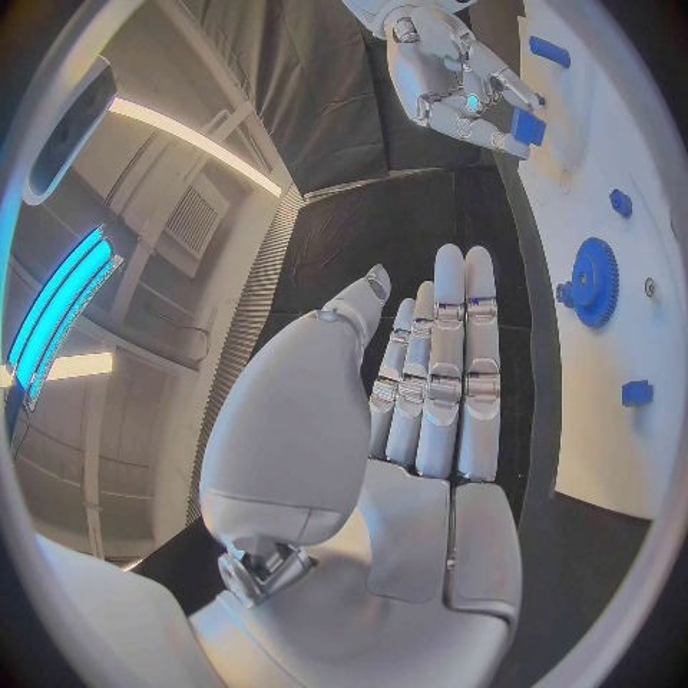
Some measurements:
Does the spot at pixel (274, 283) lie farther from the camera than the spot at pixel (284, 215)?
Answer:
No.
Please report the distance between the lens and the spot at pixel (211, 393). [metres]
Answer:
1.28m.
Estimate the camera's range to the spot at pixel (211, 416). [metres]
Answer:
1.19m.
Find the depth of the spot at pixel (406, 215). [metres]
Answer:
0.90m.
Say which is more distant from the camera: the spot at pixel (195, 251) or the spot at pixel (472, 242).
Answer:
The spot at pixel (195, 251).
